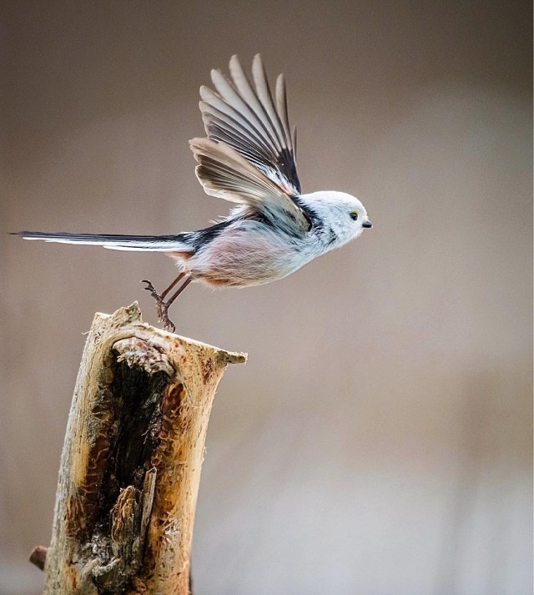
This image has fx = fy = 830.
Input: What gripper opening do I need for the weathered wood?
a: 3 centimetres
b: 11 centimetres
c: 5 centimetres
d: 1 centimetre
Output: c
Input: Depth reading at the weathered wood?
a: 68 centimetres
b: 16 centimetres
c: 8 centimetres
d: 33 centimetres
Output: d
